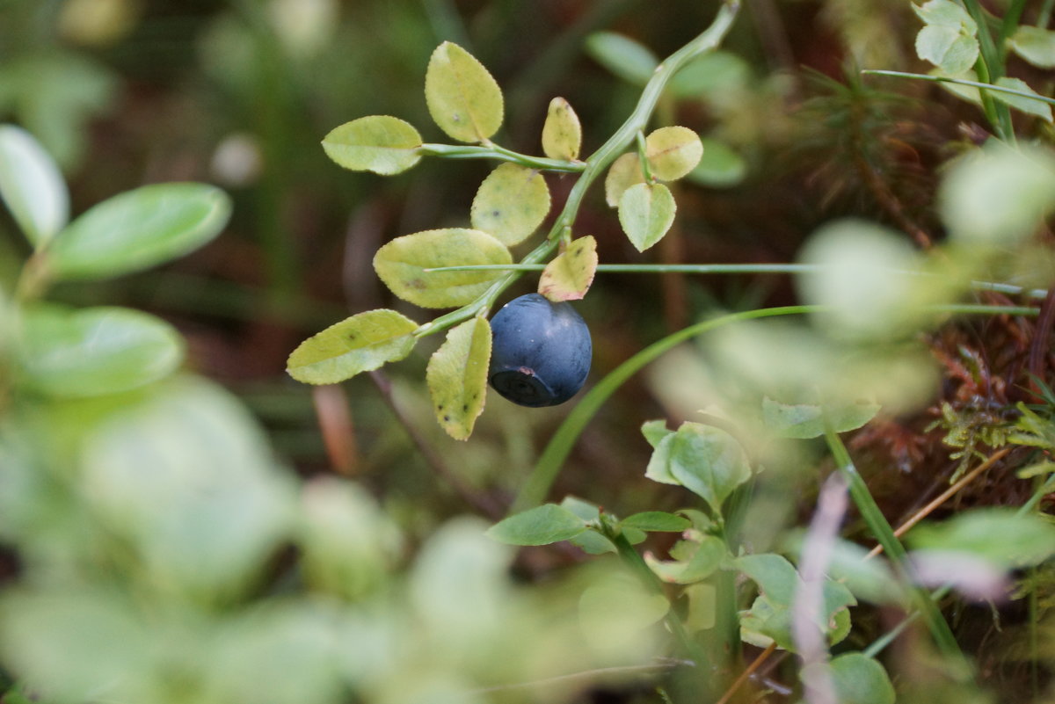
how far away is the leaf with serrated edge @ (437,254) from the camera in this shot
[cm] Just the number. 8.6
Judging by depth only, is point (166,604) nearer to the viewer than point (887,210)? yes
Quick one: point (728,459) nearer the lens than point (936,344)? yes
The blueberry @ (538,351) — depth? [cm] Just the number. 8.9
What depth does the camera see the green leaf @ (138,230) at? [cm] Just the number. 9.7
